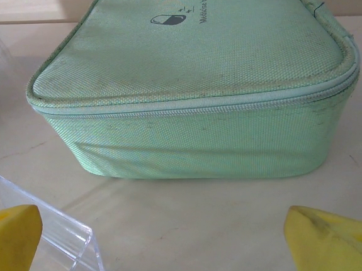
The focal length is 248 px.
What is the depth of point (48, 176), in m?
0.240
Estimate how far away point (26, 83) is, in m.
0.393
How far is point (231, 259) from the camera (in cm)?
15.7
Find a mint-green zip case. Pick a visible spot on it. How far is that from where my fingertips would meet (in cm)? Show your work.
Where the fingertips would meet: pixel (162, 218), depth ≈ 9.4 cm
Mint-green zip case: pixel (191, 87), depth ≈ 14.7 cm
Ahead = object depth - fingertip depth = 14.7 - 9.4 = 5.3 cm
Right of the fingertips ≈ 1.8 cm
Down from the fingertips ≈ -5.9 cm
Straight-line distance = √(ahead² + right² + down²) = √(5.3² + 1.8² + (-5.9)²) = 8.1 cm
